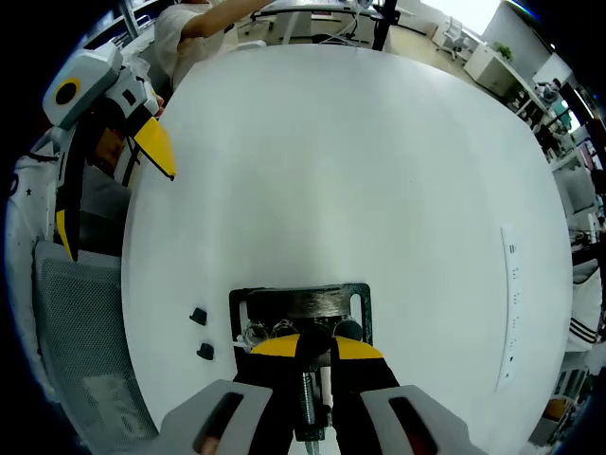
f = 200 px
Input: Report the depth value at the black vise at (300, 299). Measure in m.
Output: 0.149 meters.
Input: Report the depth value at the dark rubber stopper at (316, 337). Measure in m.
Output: 0.128 meters.
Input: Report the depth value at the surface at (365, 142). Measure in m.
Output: 0.232 meters.
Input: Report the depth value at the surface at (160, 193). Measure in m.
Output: 0.208 meters.
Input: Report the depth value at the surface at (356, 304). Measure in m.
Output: 0.190 meters.
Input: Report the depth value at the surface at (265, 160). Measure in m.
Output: 0.221 meters.
